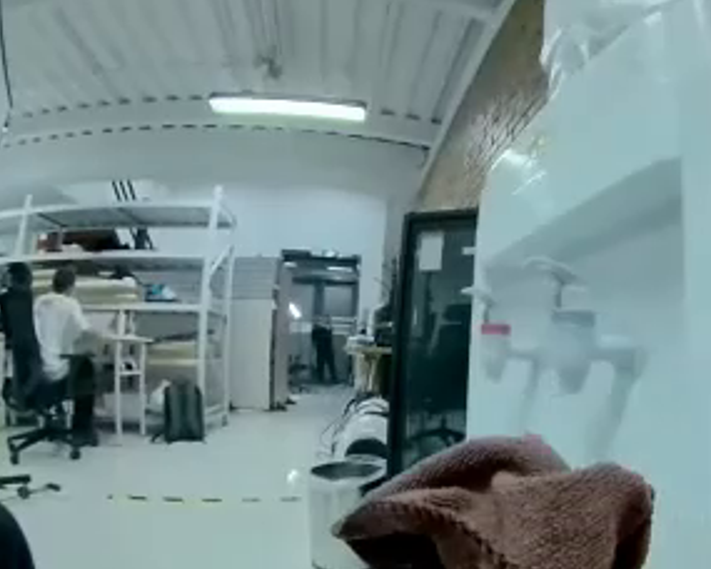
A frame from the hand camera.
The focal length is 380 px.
The picture puts pixel column 318, row 537 at a depth of 99.9 cm.
Judging by eye, pixel column 210, row 437 is 289.9 cm from the camera.
Relative to the camera, pixel column 228, row 562 sits at a depth of 104.2 cm.
Seen from the camera, pixel column 570, row 101 lies at a depth of 22.4 cm.
In camera coordinates, pixel column 165, row 225 has a depth of 381.1 cm.
The depth of pixel column 228, row 550 is 112.8 cm.
The distance from the camera to pixel column 512, row 225 is 30.1 cm.
